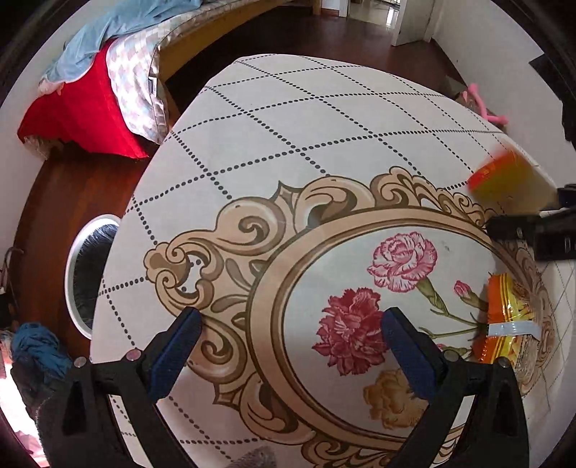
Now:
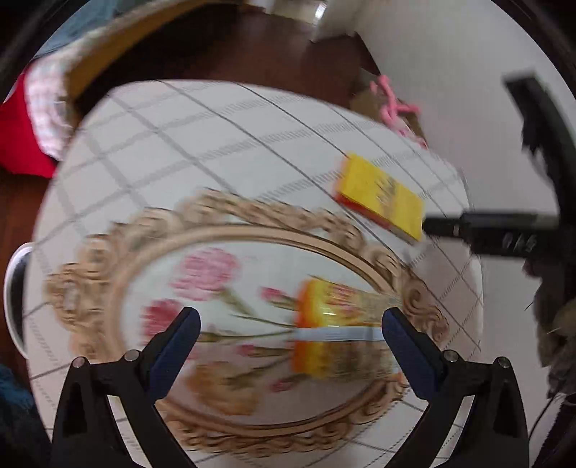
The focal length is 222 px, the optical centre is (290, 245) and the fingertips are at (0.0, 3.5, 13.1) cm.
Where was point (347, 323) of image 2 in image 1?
[528, 317]
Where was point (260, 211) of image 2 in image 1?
[448, 200]
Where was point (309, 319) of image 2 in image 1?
[504, 313]
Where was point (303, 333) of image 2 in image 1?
[496, 328]
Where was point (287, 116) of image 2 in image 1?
[440, 110]
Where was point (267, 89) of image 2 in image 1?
[409, 81]
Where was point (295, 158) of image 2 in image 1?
[460, 152]
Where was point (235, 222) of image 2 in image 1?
[430, 208]
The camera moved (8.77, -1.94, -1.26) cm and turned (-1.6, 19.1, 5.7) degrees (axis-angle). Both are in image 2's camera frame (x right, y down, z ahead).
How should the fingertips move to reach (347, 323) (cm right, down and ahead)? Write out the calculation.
Match in image 1: (528, 317)
Lens distortion: too large to triangulate
Depth ≈ 13.2 cm
Right of the camera ≈ 3.6 cm
Down from the camera ≈ 5.0 cm
From the fingertips = (right, down, depth) − fingertips = (3.6, 5.0, 13.2) − (0.0, 3.5, 13.1) = (3.6, 1.5, 0.1) cm
Is that point where the fingertips would close? maybe
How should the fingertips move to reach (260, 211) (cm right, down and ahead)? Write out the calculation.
Match in image 1: (448, 200)
Lens distortion: too large to triangulate
Depth ≈ 17.4 cm
Right of the camera = (x − centre x) × depth ÷ focal length = (260 − 290) × 17.4 ÷ 222 = -2.4 cm
Down from the camera = (y − centre y) × depth ÷ focal length = (211 − 245) × 17.4 ÷ 222 = -2.7 cm
From the fingertips = (right, down, depth) − fingertips = (-2.4, -2.7, 17.4) − (0.0, 3.5, 13.1) = (-2.4, -6.2, 4.3) cm
Is that point where the fingertips would close? no
